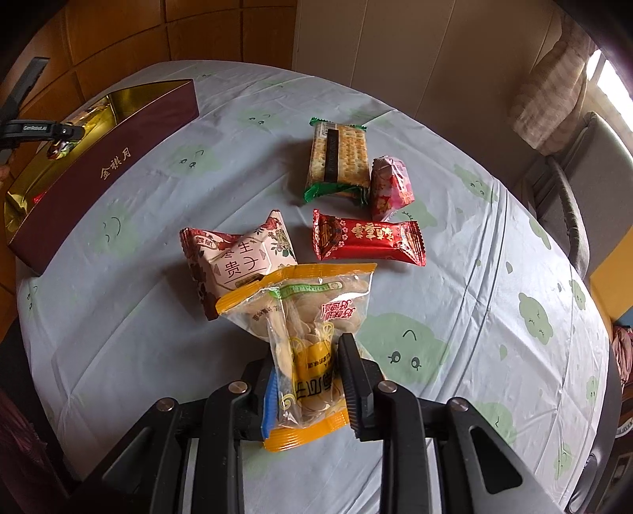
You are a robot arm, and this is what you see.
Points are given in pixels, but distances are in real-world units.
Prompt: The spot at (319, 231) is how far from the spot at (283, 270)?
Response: Approx. 5.6 centimetres

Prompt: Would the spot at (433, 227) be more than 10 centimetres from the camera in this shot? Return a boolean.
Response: True

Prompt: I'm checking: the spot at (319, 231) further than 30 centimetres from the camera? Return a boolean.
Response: False

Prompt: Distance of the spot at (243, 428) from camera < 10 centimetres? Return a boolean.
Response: True

